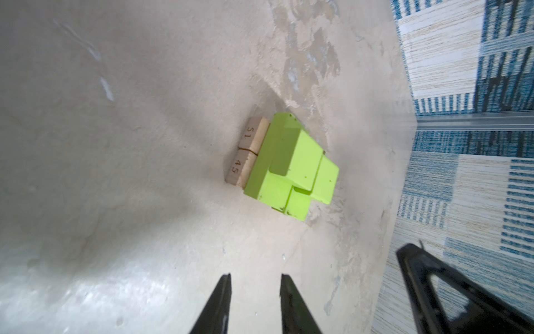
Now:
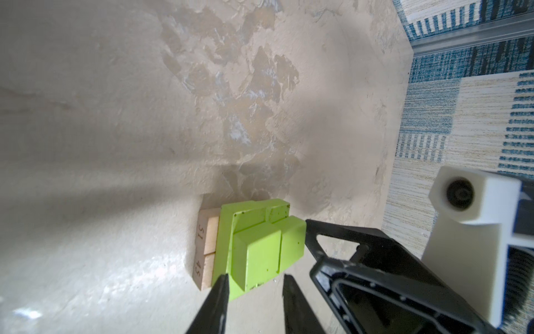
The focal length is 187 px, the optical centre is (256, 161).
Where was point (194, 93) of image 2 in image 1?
[275, 22]
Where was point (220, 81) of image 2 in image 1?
[292, 28]
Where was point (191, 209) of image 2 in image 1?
[245, 110]
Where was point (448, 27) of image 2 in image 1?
[446, 110]
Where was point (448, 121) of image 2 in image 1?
[449, 189]
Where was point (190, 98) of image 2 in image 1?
[272, 23]
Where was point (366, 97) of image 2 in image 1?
[382, 132]
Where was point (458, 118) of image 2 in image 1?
[458, 189]
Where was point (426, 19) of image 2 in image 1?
[429, 99]
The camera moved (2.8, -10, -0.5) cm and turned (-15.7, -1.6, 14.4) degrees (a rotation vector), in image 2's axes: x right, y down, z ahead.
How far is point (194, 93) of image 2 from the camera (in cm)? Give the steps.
In image 1: (275, 22)
Lens distortion: small, but non-square pixels can throw off triangulation
Depth ≈ 12.0 cm
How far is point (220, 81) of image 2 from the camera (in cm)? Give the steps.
In image 1: (292, 28)
Lens distortion: small, but non-square pixels can throw off triangulation
Depth ≈ 13.1 cm
